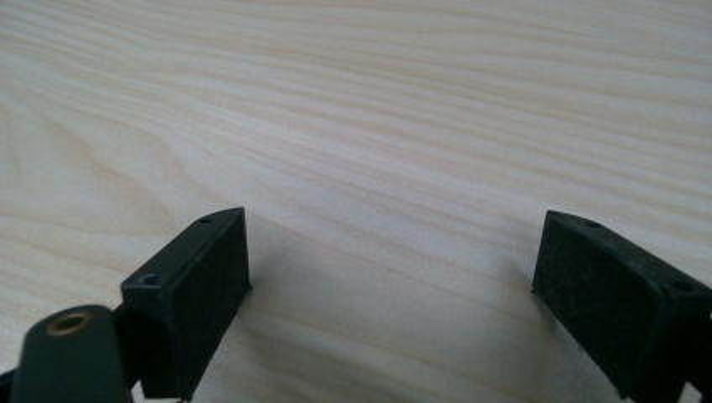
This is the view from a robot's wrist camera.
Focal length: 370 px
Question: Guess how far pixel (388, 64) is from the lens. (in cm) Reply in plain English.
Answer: It's about 14 cm away.

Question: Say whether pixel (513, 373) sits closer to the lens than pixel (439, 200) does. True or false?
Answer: True.

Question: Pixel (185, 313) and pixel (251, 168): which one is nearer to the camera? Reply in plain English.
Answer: Closer: pixel (185, 313)

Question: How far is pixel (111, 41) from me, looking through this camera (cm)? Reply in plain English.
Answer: Somewhere near 15 cm.

